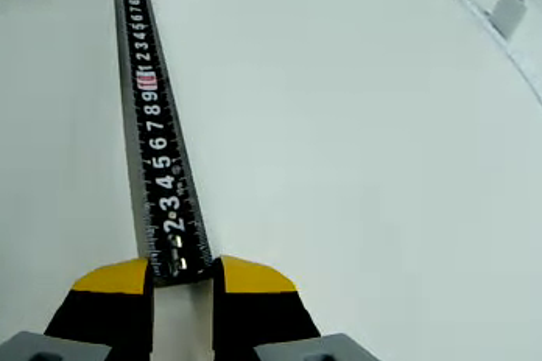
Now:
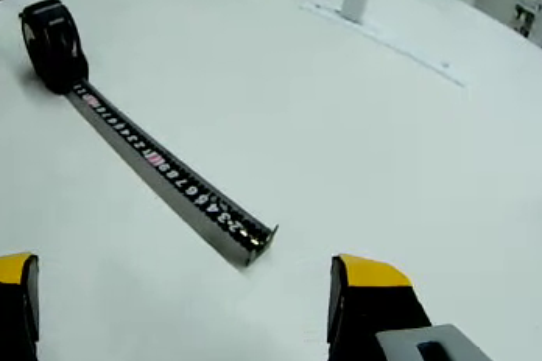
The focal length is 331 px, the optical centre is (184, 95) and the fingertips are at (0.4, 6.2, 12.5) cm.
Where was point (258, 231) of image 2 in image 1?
[196, 253]
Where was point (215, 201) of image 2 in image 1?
[176, 174]
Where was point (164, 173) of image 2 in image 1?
[142, 104]
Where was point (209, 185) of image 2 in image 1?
[182, 150]
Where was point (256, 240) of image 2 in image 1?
[185, 263]
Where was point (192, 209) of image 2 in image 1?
[141, 168]
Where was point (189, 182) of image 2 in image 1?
[163, 131]
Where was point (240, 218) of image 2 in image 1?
[188, 219]
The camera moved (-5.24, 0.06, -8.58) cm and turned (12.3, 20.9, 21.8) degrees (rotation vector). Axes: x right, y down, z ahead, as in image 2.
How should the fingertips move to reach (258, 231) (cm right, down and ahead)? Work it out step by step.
In image 1: (196, 253)
Lens distortion: noticeable, but triangulation still works here
With the camera's turn undone = (196, 253) rotated by (-12.3, -20.9, -21.8) degrees = (152, 361)
Disparity in y = 361 - 231 = 130 px
Pixels from centre = 361 - 95 = 266 px
Depth = (focal length * move down - pixels from centre * move ahead) / disparity = (331 * 0.06 - 266 * (-8.58)) / 130 = (19.86 - (-2282.28)) / 130 = 2302.14 / 130 = 17.7 cm
Right of the camera: about 4.3 cm
Down from the camera: about 7.9 cm
From the fingertips = (right, down, depth) - fingertips = (4.3, 7.9, 17.7) - (0.4, 6.2, 12.5) = (3.9, 1.7, 5.2) cm
Between the fingers? no
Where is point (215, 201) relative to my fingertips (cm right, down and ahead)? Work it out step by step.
In image 1: (176, 174)
Lens distortion: small
With the camera's turn undone = (176, 174) rotated by (-12.3, -20.9, -21.8) degrees = (96, 283)
Disparity in x = 96 - 215 = -119 px
Pixels from centre = 96 - 184 = -88 px
Depth = (focal length * move right - pixels from centre * move ahead) / disparity = (331 * (-5.24) - (-88) * (-8.58)) / (-119) = (-1734.44 - 755.04) / (-119) = -2489.48 / (-119) = 20.9 cm
Right of the camera: about 2.1 cm
Down from the camera: about 7.0 cm
From the fingertips = (right, down, depth) - fingertips = (2.1, 7.0, 20.9) - (0.4, 6.2, 12.5) = (1.7, 0.8, 8.4) cm
Between the fingers? no
